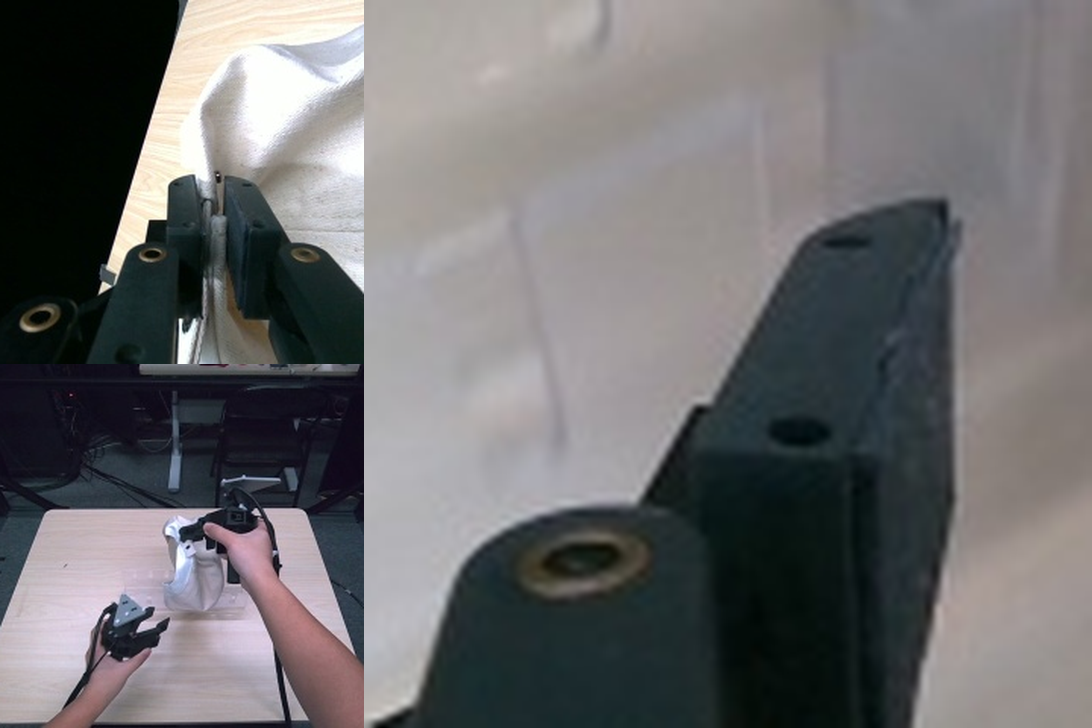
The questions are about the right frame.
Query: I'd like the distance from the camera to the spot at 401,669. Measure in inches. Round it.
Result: Close to 8 in.
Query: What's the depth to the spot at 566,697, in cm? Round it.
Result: Somewhere near 7 cm.
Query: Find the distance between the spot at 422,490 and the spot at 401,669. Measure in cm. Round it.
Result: The distance is about 4 cm.
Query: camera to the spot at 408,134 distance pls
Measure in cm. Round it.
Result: Roughly 24 cm from the viewpoint.
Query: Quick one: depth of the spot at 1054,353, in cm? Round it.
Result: The spot at 1054,353 sits about 23 cm away.
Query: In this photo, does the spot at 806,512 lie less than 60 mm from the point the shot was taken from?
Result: no
